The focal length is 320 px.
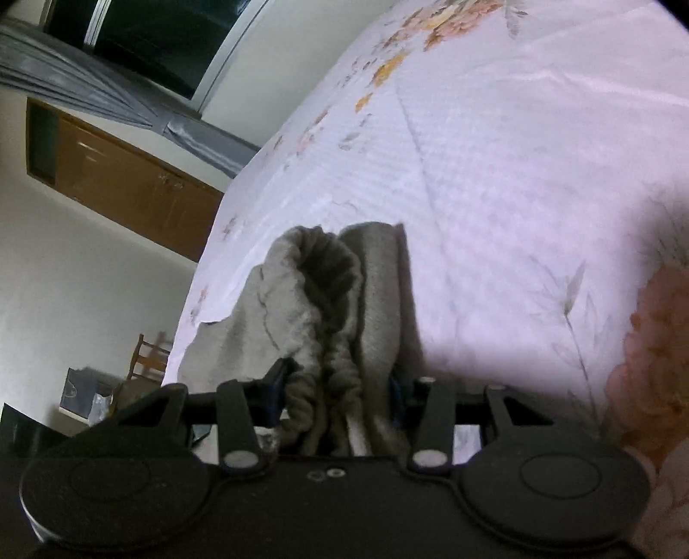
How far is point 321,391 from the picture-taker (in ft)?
0.39

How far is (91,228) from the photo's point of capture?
2.01 m

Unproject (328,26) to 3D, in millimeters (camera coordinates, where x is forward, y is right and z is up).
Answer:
(1061, -49, 1199)

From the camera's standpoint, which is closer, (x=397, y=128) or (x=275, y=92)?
(x=397, y=128)

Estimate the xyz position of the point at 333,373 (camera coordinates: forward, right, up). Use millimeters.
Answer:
(125, -2, -31)

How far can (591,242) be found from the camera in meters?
0.09

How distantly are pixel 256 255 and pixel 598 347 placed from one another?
1.465 ft

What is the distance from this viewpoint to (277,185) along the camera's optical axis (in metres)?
0.55

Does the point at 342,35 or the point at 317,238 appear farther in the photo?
the point at 342,35

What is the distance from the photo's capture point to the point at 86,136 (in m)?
1.43

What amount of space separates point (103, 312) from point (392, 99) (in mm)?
2445

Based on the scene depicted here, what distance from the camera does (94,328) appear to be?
1818 mm

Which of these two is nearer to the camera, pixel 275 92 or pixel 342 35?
pixel 342 35

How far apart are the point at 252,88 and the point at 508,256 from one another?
5.499ft

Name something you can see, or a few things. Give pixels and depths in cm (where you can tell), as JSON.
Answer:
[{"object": "wooden chair", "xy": [149, 357], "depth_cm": 192.8}, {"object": "sheet", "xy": [517, 172], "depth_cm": 13.2}, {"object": "wooden cabinet", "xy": [129, 180], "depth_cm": 176.3}, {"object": "pants", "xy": [302, 301]}]

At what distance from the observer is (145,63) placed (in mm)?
1196

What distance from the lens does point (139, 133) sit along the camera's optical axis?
1.49m

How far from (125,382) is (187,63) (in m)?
1.97
